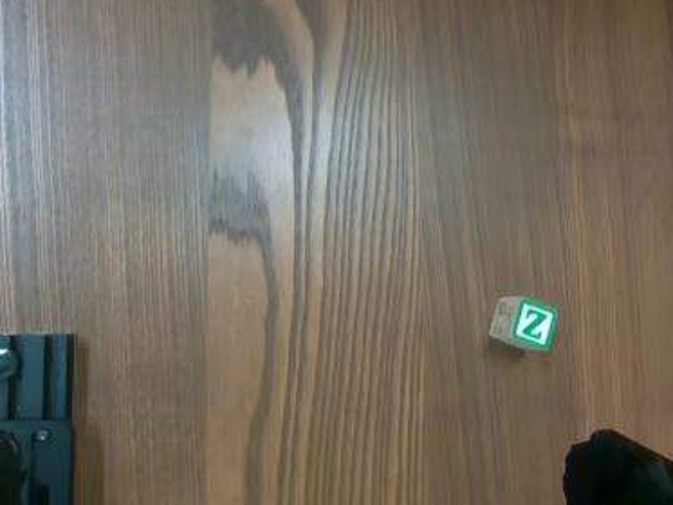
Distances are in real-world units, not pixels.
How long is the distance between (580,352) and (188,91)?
34.4cm

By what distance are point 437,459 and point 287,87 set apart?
28.3 centimetres

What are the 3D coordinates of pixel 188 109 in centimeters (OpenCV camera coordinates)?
(-10.3, -10.0, 40.2)

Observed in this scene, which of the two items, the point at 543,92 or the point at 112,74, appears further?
the point at 543,92

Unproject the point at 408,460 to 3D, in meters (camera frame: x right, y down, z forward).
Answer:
(0.049, 0.144, 0.407)

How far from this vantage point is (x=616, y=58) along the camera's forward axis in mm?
489

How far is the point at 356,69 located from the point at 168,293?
8.32 inches

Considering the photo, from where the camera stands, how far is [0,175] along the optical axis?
36.7 cm

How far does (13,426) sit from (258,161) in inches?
8.96

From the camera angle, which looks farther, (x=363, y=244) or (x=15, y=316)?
(x=363, y=244)

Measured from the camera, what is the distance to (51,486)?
1.068 ft

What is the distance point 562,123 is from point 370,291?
206mm

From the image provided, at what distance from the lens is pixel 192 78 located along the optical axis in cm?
40.5

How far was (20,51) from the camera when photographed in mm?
380

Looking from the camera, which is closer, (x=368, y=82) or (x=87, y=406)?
(x=87, y=406)

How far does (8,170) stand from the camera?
0.369m

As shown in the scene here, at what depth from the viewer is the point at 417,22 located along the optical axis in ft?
1.479

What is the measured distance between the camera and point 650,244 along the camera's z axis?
0.474 meters

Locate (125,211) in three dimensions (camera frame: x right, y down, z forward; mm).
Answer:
(-141, -27, 383)

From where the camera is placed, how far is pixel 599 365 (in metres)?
0.450

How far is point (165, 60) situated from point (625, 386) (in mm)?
415

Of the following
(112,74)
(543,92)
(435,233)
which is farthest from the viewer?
(543,92)

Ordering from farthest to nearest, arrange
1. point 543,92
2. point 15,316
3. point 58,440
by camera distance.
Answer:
point 543,92
point 15,316
point 58,440
